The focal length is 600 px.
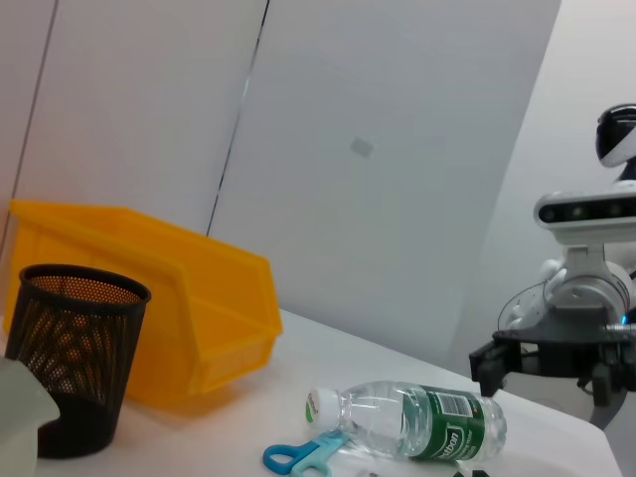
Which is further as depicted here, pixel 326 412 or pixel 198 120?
pixel 198 120

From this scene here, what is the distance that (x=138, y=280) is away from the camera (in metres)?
0.468

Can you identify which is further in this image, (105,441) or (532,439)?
(532,439)

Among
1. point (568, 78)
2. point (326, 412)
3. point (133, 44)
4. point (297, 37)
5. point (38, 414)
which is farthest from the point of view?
point (568, 78)

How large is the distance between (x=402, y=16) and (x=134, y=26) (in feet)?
1.277

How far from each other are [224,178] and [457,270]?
37.4 cm

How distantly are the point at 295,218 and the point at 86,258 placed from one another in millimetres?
449

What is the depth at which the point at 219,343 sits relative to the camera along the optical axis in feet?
1.892

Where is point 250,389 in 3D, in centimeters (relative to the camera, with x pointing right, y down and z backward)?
(-5.7, 13.9, -57.1)

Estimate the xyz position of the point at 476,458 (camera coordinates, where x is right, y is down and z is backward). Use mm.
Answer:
(144, 190, -533)

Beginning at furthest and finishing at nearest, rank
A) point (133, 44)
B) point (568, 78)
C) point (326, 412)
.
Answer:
1. point (568, 78)
2. point (133, 44)
3. point (326, 412)

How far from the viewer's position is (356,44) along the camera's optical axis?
868mm

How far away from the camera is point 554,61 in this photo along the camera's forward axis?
2.210 m

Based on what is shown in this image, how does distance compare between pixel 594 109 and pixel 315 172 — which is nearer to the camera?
pixel 315 172

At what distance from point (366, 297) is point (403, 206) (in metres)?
0.145

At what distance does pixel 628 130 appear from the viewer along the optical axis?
74.34 inches

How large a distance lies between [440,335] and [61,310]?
613 millimetres

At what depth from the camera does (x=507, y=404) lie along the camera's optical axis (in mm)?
742

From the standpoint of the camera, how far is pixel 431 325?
34.30 inches

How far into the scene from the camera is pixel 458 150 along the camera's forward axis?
846 millimetres

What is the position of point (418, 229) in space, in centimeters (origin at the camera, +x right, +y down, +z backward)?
(15.4, -1.8, -86.6)

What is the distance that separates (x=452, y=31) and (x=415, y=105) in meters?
0.110

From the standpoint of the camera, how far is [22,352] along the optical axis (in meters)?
0.373
